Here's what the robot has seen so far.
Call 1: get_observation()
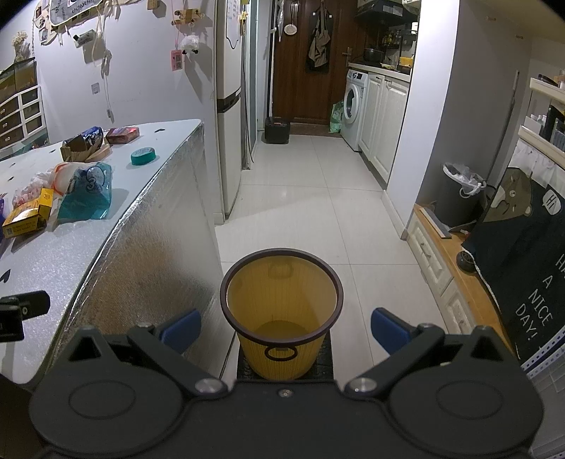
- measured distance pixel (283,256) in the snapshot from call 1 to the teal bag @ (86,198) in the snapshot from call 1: 44.6 centimetres
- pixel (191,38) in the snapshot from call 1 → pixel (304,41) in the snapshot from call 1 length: 226.7 centimetres
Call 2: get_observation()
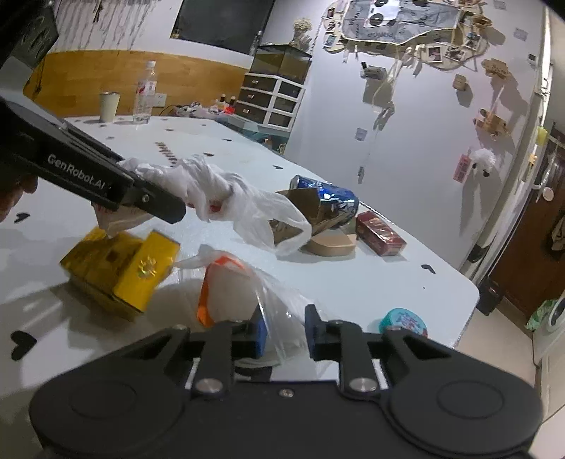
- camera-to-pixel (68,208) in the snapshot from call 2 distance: 24.5 centimetres
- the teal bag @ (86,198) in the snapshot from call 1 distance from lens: 27.3 centimetres
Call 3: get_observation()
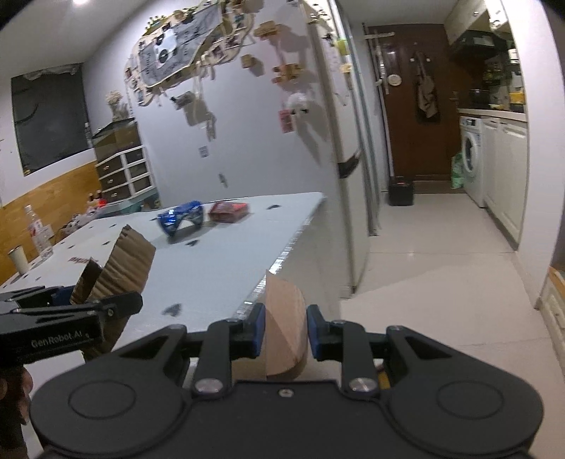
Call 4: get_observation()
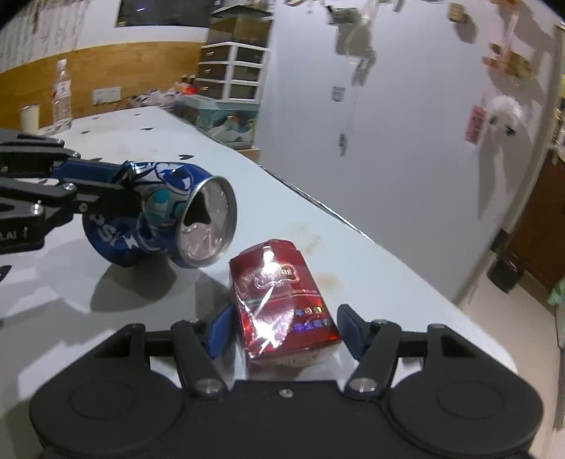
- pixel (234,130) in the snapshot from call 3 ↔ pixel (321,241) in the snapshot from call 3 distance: 89.8 centimetres
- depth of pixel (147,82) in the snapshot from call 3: 116.2 centimetres
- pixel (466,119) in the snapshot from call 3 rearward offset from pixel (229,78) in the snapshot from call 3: 86.2 centimetres
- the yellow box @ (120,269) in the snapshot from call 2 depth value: 15.6 centimetres
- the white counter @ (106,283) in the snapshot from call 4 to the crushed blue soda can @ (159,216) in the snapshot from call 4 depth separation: 4.6 centimetres
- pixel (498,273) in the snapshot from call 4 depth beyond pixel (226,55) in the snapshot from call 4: 65.7 centimetres
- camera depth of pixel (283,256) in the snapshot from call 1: 62.4 centimetres
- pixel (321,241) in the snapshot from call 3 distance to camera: 52.2 centimetres
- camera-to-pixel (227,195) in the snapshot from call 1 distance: 145.5 centimetres
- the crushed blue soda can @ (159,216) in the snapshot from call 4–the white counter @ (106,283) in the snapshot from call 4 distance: 10.0 centimetres
